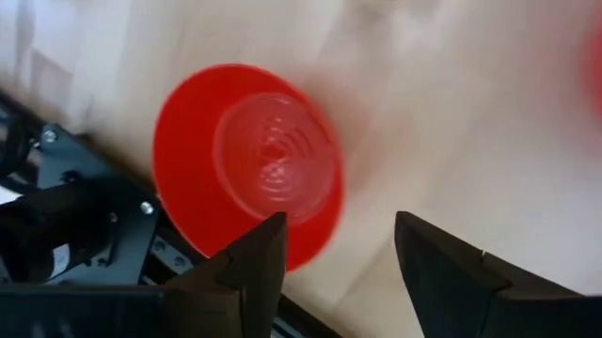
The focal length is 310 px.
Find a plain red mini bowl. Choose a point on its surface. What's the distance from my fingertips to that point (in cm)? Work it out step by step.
Where the fingertips would meet: at (332, 225), depth: about 11.0 cm
Plain red mini bowl: at (247, 161), depth: about 20.1 cm
Ahead = object depth - fingertip depth = 20.1 - 11.0 = 9.1 cm
Right of the fingertips: about -4.7 cm
Down from the fingertips: about -2.7 cm
Total distance = sqrt(ahead^2 + right^2 + down^2) = sqrt(9.1^2 + (-4.7)^2 + (-2.7)^2) = 10.6 cm
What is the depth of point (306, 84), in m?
0.189
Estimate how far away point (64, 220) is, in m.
0.213
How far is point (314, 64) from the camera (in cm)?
18.4
